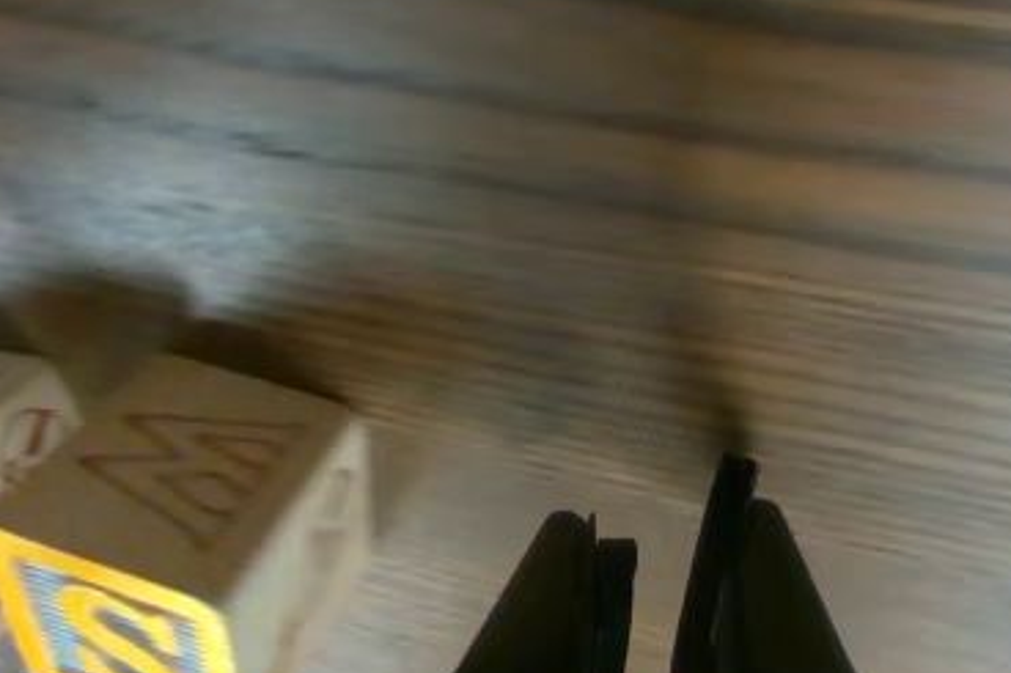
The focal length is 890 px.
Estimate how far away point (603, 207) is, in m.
0.091
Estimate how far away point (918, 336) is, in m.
0.088
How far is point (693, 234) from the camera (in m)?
0.089
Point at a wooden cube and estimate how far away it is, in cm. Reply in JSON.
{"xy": [177, 545], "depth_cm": 9.8}
